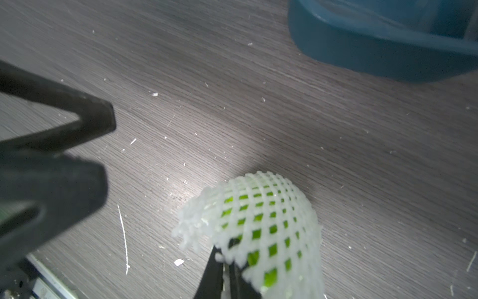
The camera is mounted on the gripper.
Depth-wise, along the approach, the blue tray at column 409, row 40 lies in front of the fingers by four centimetres.
The lateral and vertical move bringing the gripper in line with the blue tray at column 409, row 40 is nine centimetres to the right and ten centimetres up.
